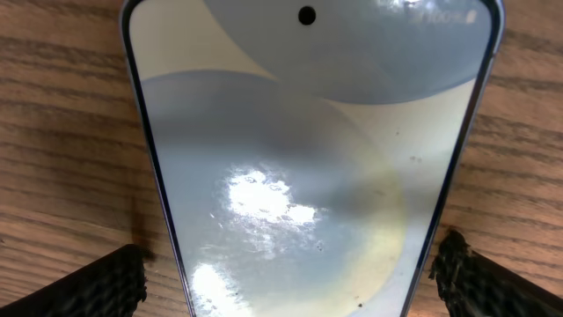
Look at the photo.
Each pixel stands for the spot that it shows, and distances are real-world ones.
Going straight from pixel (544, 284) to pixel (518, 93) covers 78 millimeters.
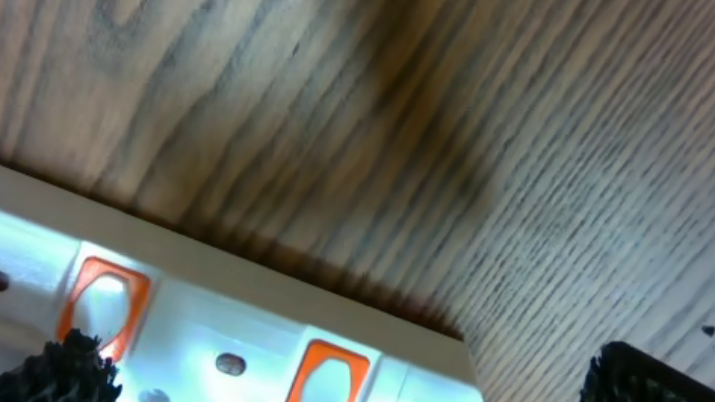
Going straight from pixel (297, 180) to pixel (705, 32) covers 99 millimeters.
